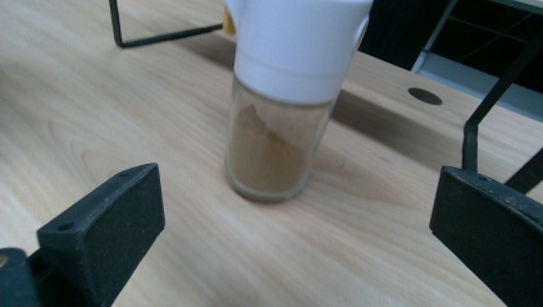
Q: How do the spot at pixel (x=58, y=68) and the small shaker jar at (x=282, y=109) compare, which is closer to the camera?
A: The small shaker jar at (x=282, y=109)
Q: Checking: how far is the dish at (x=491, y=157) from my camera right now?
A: Can't see any dish
